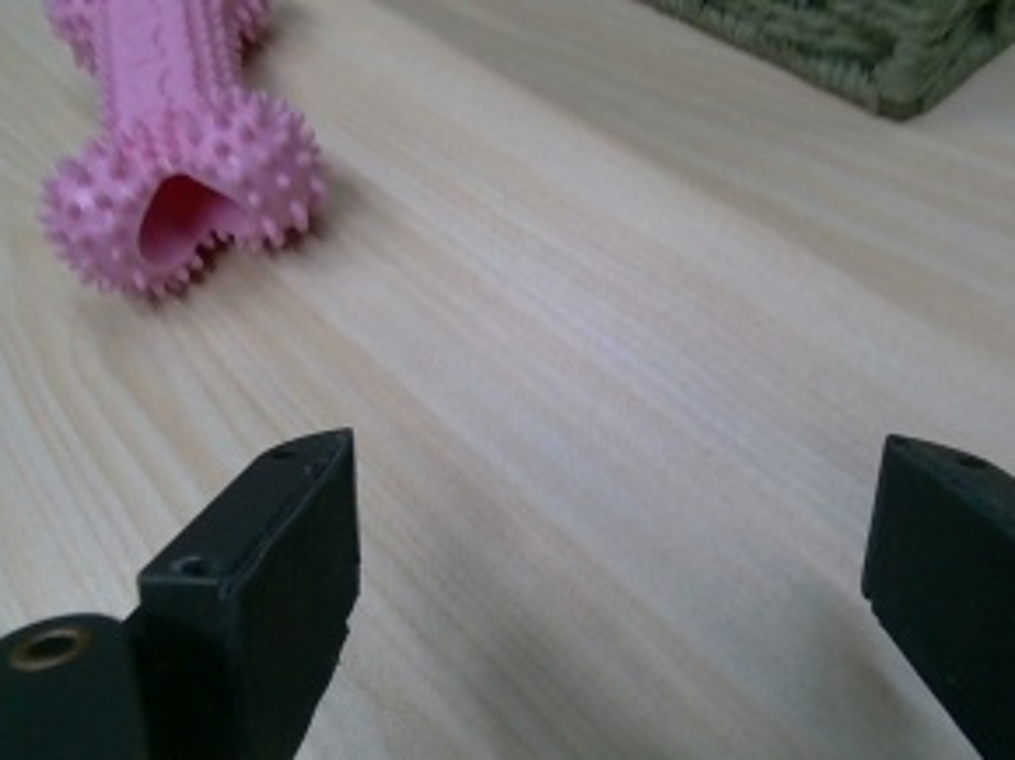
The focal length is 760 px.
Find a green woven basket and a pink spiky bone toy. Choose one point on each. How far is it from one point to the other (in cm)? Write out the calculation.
Green woven basket: at (887, 50), depth ≈ 15.4 cm
Pink spiky bone toy: at (197, 173), depth ≈ 15.1 cm
Gap in the image plane ≈ 14.1 cm
Depth gap = 15.4 − 15.1 = 0.3 cm
Total distance = √(gap in the image plane² + depth gap²) = √(14.1² + 0.3²) = 14.1 cm
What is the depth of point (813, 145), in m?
0.164
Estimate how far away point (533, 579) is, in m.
0.125
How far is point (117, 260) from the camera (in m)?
0.151
